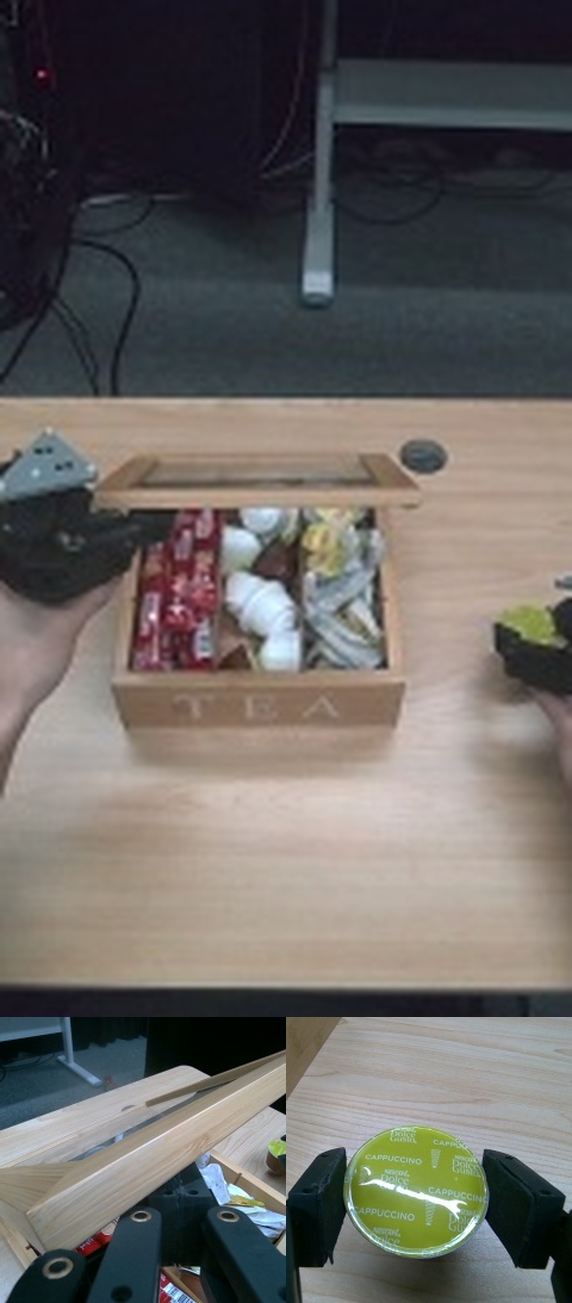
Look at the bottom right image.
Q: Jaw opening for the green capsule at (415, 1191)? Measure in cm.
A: Just about 4.5cm.
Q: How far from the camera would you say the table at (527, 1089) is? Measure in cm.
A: Roughly 17.7cm from the viewpoint.
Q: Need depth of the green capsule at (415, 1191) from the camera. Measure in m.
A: The green capsule at (415, 1191) sits about 0.081m away.
